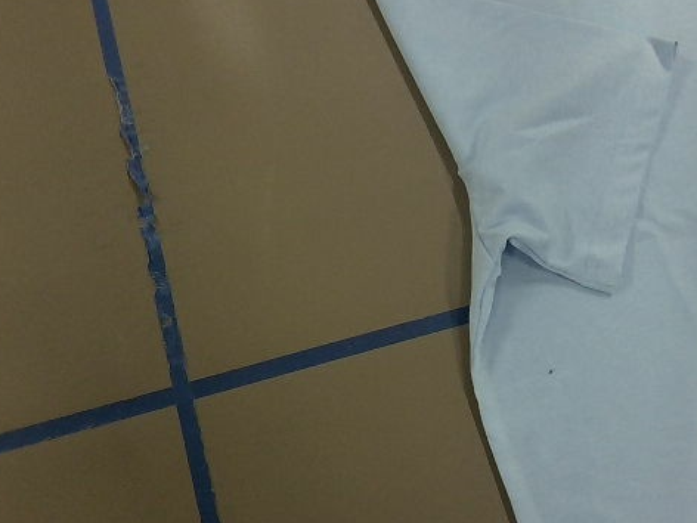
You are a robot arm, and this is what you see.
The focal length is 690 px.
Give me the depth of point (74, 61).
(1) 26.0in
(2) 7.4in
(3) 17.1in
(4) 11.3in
(3) 17.1in

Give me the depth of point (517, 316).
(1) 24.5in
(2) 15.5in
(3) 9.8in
(2) 15.5in

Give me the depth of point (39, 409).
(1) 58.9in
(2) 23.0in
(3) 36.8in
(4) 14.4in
(4) 14.4in

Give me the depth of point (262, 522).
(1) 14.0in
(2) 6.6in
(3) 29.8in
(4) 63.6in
(1) 14.0in

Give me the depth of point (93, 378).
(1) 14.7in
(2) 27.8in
(1) 14.7in

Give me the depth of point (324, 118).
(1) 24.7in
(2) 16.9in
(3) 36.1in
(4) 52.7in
(2) 16.9in

